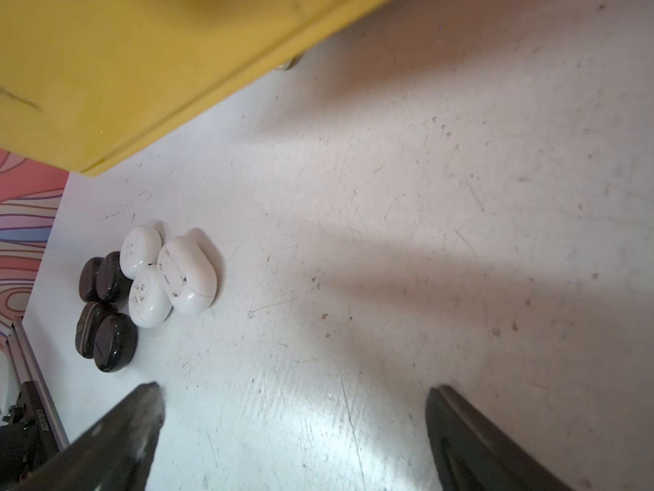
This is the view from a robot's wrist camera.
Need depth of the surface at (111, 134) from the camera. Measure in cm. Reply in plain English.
8.2 cm.
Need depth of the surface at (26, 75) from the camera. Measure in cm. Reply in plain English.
5.9 cm.
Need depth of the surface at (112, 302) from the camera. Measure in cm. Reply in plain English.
25.9 cm.
